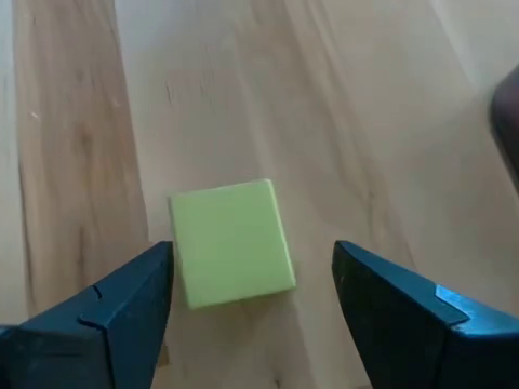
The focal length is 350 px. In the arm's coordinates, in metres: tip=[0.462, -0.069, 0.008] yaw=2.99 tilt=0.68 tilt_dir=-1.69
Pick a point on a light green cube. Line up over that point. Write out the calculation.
Light green cube: pixel (230, 243)
Where the gripper would land: (257, 254)
Error right in the image ≈ -0.009 m
Error up in the image ≈ 0.001 m
Image right, in the arm's axes = (cos(yaw), sin(yaw)) = (cos(2.99), sin(2.99)) = (-0.989, 0.151)
Image up, in the arm's axes = (-sin(yaw), cos(yaw)) = (-0.151, -0.989)
Move = error right * image right + error up * image up = -0.009 * (-0.989, 0.151) + 0.001 * (-0.151, -0.989) = (0.009, -0.002) m
Target = tip + move = (0.462, -0.069) + (0.009, -0.002) = (0.471, -0.071) m
Distance to move = sqrt(0.009^2 + (-0.002)^2) = 0.009 m
Lined up already (within 0.02 m)? 0.009 < 0.02, so yes
